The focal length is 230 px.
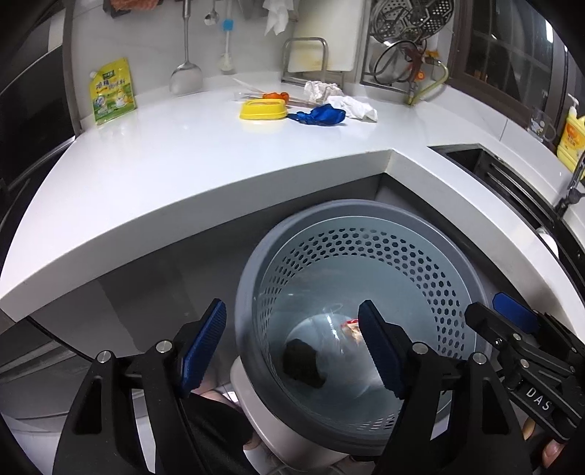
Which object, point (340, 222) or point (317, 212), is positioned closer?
point (317, 212)

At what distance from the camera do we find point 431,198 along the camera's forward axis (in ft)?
0.744

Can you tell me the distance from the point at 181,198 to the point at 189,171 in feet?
0.131

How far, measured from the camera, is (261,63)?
0.555 meters

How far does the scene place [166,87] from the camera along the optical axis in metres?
0.448

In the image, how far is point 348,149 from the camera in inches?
8.69

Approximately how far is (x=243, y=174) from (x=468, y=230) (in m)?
0.242

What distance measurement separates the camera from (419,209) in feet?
0.866

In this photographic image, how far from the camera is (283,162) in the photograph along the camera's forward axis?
18.8 cm

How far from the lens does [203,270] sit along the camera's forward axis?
8.58 inches

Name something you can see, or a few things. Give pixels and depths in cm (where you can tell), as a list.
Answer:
- yellow lid [263, 110]: 26.8 cm
- green pouch [112, 91]
- white counter [183, 175]: 16.6 cm
- blue balloon [322, 115]: 26.2 cm
- dark rag [304, 364]
- grey perforated bin [431, 256]: 25.4 cm

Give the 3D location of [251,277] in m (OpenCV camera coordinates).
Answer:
(-0.035, 0.027, 0.184)

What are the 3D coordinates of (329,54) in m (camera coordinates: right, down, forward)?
(0.098, -0.506, 0.430)

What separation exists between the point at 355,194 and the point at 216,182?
0.637 feet

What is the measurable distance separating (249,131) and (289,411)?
0.280m

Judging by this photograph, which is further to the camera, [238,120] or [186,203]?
[238,120]

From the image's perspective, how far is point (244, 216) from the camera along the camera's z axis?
0.203 m

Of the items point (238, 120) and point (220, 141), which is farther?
point (238, 120)
